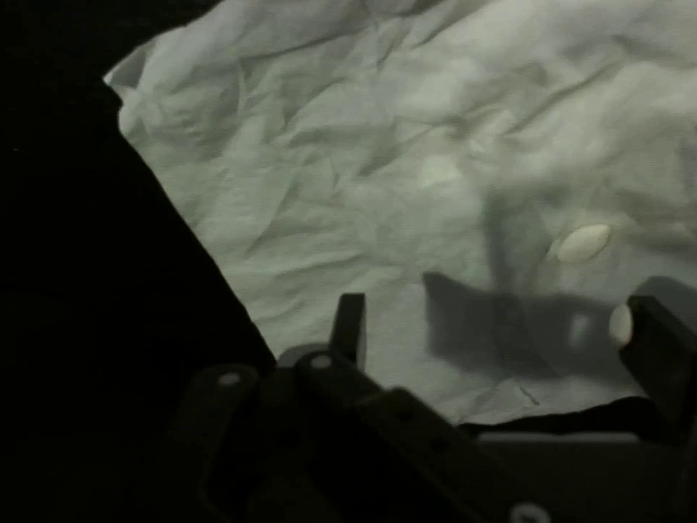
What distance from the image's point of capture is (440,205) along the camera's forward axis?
187 mm

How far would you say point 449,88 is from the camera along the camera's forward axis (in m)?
0.17

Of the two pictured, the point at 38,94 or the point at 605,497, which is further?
the point at 38,94

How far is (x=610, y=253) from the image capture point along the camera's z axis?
0.613 feet

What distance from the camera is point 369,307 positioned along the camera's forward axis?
218 millimetres

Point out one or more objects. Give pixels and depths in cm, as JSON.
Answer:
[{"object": "white towel", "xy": [373, 168], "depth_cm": 18.4}]

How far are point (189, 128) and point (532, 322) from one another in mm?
146

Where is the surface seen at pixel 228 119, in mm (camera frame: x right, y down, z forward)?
(-40, -47, 182)

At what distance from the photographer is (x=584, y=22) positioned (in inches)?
5.77

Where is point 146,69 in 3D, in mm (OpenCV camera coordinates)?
(-65, -62, 177)

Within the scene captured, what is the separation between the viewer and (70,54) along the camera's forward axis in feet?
0.60

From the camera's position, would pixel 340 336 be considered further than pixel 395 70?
No

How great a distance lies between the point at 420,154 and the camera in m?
0.18

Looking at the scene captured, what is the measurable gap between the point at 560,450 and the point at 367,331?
0.14 m

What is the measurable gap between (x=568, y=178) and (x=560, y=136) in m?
0.01

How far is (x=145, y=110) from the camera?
0.600ft

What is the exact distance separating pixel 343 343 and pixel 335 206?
0.252 ft

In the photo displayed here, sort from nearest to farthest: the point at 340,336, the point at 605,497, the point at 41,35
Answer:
1. the point at 605,497
2. the point at 340,336
3. the point at 41,35
